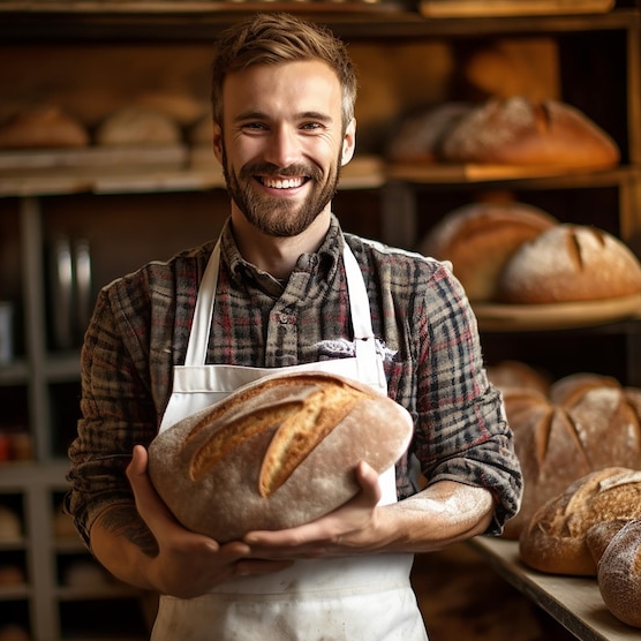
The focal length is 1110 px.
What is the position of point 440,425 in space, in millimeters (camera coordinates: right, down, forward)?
(189, 166, 1739)

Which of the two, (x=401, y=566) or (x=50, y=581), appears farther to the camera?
(x=50, y=581)

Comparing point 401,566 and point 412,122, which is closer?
point 401,566

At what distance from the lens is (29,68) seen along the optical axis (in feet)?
11.6

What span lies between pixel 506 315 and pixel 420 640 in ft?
4.71

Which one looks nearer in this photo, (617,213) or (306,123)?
(306,123)

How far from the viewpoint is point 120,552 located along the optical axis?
162cm

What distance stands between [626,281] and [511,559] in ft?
3.79

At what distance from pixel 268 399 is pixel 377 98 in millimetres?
2259

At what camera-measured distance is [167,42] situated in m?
3.51

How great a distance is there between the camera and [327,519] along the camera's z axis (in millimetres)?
1454

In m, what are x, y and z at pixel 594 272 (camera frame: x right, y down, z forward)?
(0.75, -0.13, 3.05)

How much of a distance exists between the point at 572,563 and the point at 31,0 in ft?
7.19

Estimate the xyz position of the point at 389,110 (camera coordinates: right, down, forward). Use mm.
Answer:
(226, -692, 3652)

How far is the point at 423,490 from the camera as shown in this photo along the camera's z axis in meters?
1.70

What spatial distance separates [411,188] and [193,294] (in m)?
1.71

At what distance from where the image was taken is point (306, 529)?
1.44 meters

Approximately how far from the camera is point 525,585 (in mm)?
2077

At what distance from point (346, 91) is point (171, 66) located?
196 cm

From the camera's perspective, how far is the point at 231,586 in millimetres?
1664

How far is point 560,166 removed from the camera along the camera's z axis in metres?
3.25
